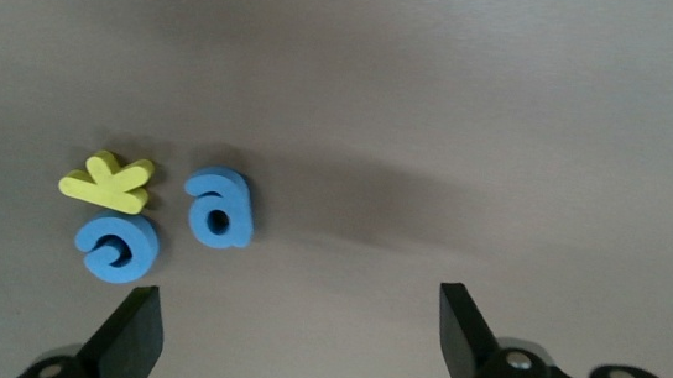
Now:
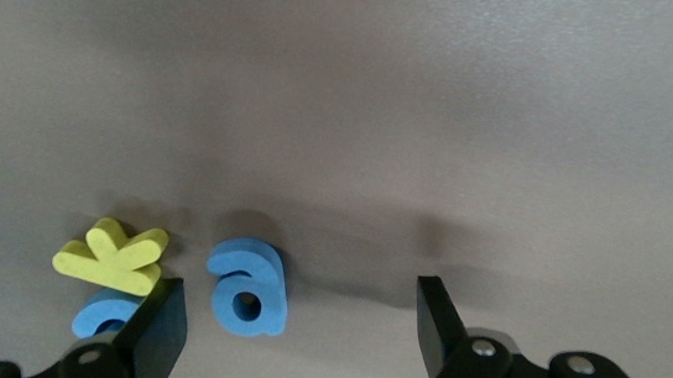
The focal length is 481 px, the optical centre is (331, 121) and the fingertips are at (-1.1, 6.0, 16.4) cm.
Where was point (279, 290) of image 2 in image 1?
[246, 208]
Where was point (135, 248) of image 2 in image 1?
[127, 173]
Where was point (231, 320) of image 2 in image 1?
[205, 234]
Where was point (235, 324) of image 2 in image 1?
[208, 237]
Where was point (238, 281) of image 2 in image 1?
[210, 200]
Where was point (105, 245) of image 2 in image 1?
[102, 170]
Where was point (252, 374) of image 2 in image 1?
[224, 283]
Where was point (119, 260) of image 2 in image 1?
[113, 183]
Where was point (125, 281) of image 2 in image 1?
[118, 201]
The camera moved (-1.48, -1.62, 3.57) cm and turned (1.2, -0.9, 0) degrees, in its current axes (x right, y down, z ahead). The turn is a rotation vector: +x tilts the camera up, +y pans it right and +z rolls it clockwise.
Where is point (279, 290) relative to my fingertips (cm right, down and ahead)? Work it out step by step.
Same point in image 1: (246, 208)
Lens distortion: small
With the camera's turn undone = (246, 208) rotated by (-1.2, 0.9, 0) degrees = (253, 218)
Disparity in y = 218 - 290 = -72 px
Pixels from centre = 218 - 121 = 97 px
Depth = (focal length · move down - pixels from centre · move ahead) / disparity = (481 · (-1.62) - 97 · 3.57) / (-72) = (-779.22 - 346.29) / (-72) = -1125.51 / (-72) = 15.6 cm
Right of the camera = (x - centre x) · depth / focal length = (279 - 331) · 15.6 / 481 = -1.7 cm
Down from the camera = (y - centre y) · depth / focal length = (290 - 121) · 15.6 / 481 = 5.5 cm
From the fingertips = (right, down, depth) - fingertips = (-1.7, 5.5, 15.6) - (-1.1, 6.0, 16.4) = (-0.6, -0.5, -0.8) cm
Is that point where the fingertips would close? yes
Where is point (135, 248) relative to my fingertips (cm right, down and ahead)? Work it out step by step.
Same point in image 1: (127, 173)
Lens distortion: small
With the camera's turn undone = (127, 173) rotated by (-1.2, 0.9, 0) degrees = (135, 183)
Disparity in y = 183 - 248 = -65 px
Pixels from centre = 183 - 121 = 62 px
Depth = (focal length · move down - pixels from centre · move ahead) / disparity = (481 · (-1.62) - 62 · 3.57) / (-65) = (-779.22 - 221.34) / (-65) = -1000.56 / (-65) = 15.4 cm
Right of the camera = (x - centre x) · depth / focal length = (135 - 331) · 15.4 / 481 = -6.3 cm
Down from the camera = (y - centre y) · depth / focal length = (248 - 121) · 15.4 / 481 = 4.1 cm
From the fingertips = (right, down, depth) - fingertips = (-6.3, 4.1, 15.4) - (-1.1, 6.0, 16.4) = (-5.2, -1.9, -1.0) cm
Is that point where the fingertips would close? no
